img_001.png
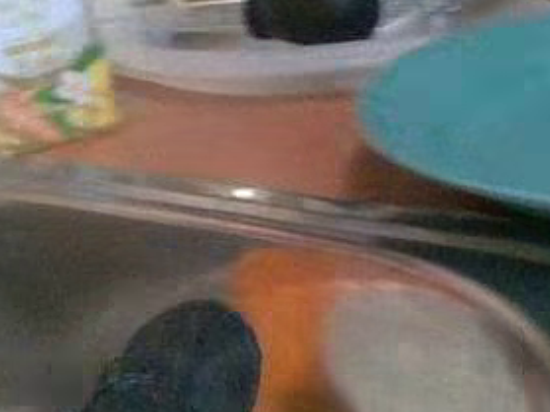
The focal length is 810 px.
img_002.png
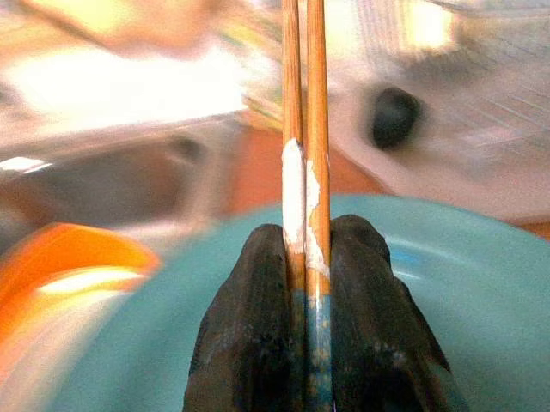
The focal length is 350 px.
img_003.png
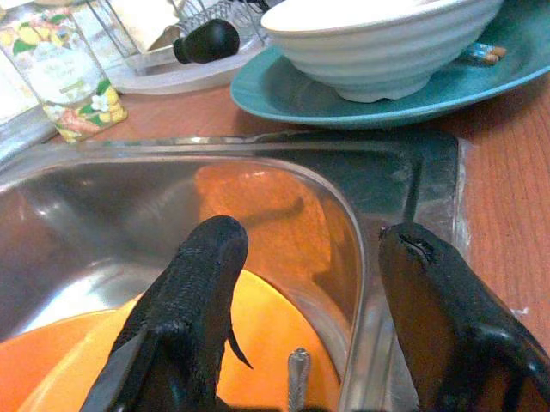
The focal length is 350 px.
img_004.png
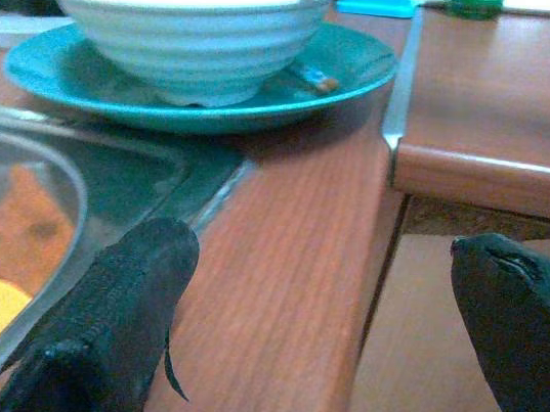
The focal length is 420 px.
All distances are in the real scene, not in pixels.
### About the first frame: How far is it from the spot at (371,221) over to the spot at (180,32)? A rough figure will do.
29 centimeters

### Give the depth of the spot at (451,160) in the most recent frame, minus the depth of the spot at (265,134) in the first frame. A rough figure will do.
-16 centimeters

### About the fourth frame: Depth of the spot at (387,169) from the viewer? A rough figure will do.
23 centimeters

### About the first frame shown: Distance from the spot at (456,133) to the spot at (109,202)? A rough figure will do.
15 centimeters

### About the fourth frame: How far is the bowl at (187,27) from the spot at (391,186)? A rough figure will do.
15 centimeters

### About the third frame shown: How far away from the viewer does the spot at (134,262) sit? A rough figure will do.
39 centimeters

